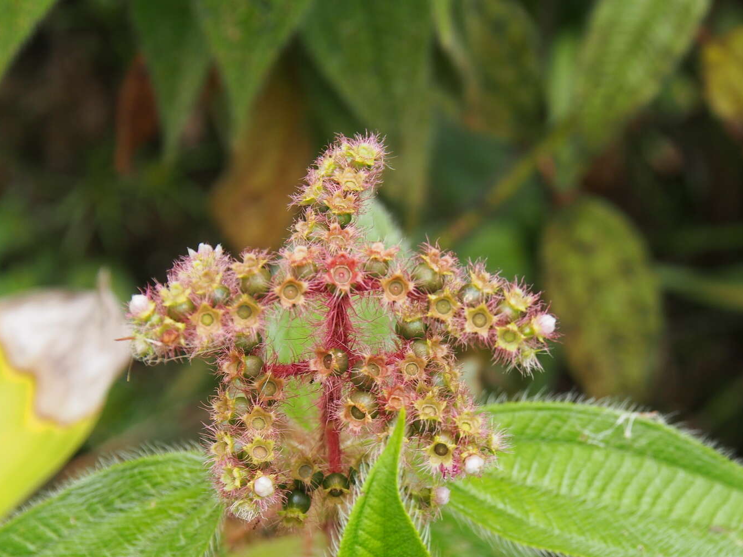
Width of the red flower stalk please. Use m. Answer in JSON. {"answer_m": 0.055}
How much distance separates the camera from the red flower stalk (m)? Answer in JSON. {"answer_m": 0.197}
